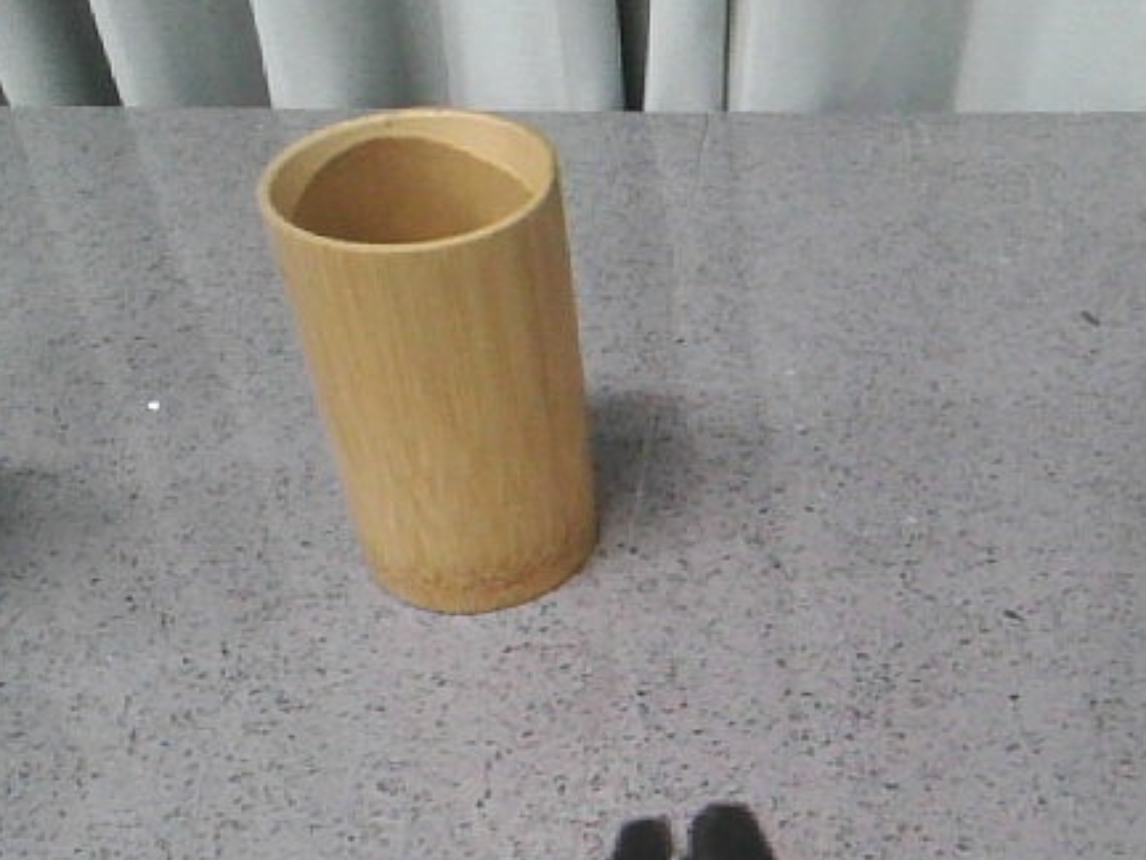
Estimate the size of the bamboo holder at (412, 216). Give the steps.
Real size: about 14.9 cm
Opposite edges: (387, 112), (530, 599)
Size in the image = sqrt((530 - 387)^2 + (599 - 112)^2) = 508 px
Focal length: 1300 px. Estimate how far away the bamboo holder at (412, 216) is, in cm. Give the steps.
Distance = focal length * real size / size in the image = 1300 * 14.9 / 508 = 38.1 cm
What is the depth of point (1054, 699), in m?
0.38
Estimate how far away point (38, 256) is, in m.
0.58
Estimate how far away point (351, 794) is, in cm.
36.0
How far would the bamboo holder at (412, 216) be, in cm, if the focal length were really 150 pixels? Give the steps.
Distance = focal length * real size / size in the image = 150 * 14.9 / 508 = 4.4 cm
